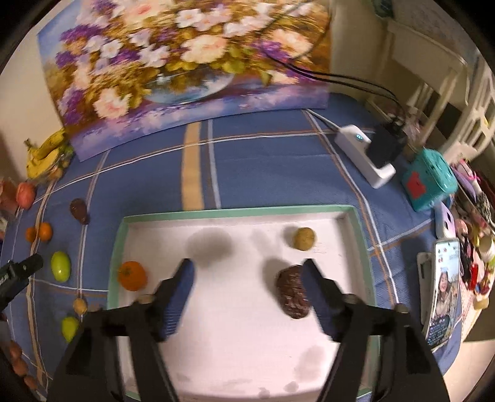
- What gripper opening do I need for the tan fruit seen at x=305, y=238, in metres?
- 0.026 metres
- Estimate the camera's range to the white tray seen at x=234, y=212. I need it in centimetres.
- 21.1 centimetres
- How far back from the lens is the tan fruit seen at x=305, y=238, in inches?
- 7.7 inches
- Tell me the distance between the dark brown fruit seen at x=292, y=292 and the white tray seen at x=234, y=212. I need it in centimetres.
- 10.5 centimetres
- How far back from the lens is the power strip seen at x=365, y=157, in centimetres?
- 24.6 centimetres
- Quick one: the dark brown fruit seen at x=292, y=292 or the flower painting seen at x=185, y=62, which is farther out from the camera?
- the flower painting
